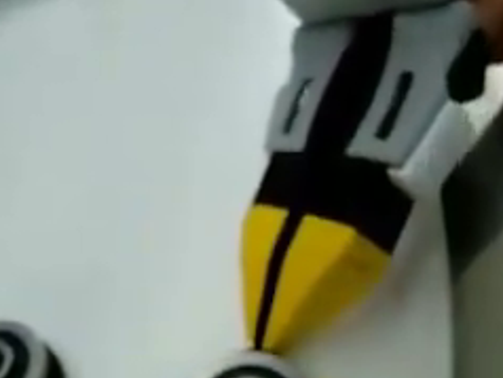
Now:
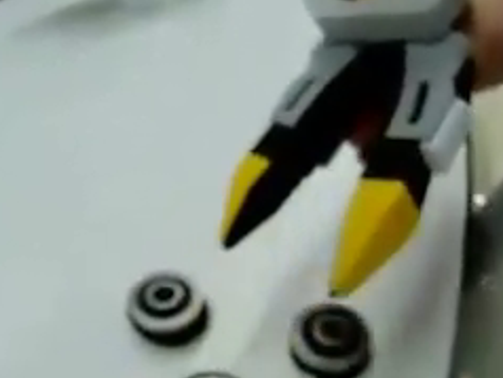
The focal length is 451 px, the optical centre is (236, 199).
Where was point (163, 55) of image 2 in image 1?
[49, 32]
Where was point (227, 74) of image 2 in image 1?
[118, 40]
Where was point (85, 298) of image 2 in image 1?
out of view
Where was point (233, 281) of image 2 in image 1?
[106, 324]
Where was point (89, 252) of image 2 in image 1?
out of view
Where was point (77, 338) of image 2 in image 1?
out of view
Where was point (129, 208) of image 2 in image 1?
out of view
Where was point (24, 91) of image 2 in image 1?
out of view
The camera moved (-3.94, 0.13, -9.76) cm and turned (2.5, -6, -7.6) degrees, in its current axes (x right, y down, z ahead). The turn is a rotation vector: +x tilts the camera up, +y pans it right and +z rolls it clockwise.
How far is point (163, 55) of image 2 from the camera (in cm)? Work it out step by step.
Same point in image 1: (49, 32)
Lens distortion: too large to triangulate
Depth ~ 57.8 cm
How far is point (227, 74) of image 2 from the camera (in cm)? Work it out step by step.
Same point in image 1: (118, 40)
Lens distortion: too large to triangulate
Depth ~ 51.5 cm
